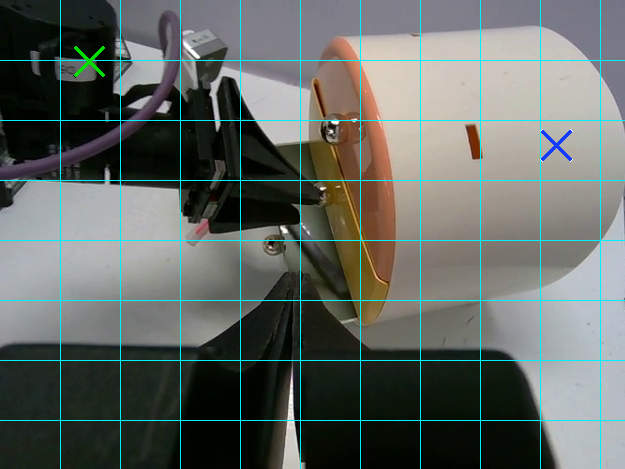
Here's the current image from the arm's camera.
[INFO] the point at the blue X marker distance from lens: 23.6 centimeters
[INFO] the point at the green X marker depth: 20.7 centimeters
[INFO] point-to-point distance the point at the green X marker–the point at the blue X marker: 27.8 centimeters
